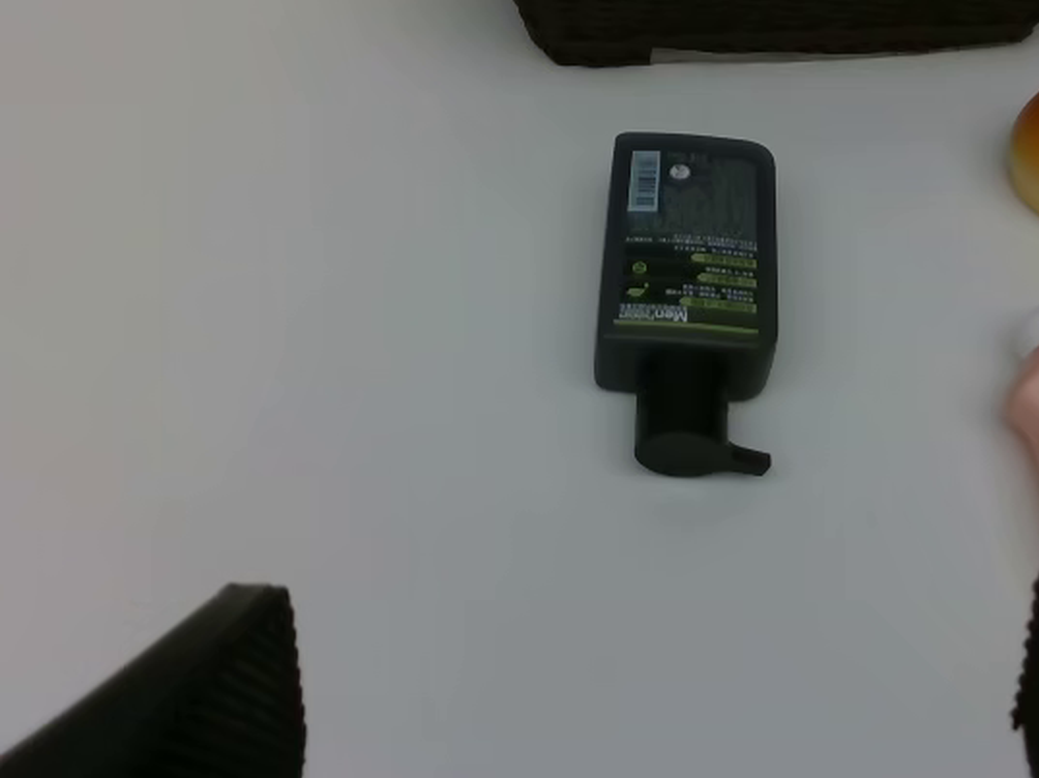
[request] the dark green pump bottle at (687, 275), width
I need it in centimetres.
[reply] 6.3
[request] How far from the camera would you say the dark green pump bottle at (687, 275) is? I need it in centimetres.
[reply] 41.7
